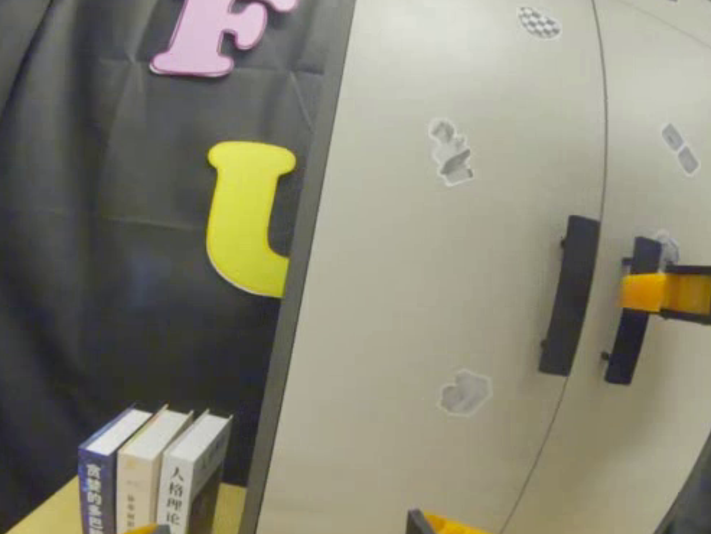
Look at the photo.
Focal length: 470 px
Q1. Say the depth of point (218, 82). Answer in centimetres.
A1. 85.6 cm.

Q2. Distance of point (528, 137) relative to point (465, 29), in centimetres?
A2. 13.5 cm.

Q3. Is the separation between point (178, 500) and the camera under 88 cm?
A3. Yes.

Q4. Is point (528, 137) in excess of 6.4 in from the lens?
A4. Yes.

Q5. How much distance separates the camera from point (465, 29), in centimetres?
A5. 38.9 cm.

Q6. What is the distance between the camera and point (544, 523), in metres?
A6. 0.396 m.

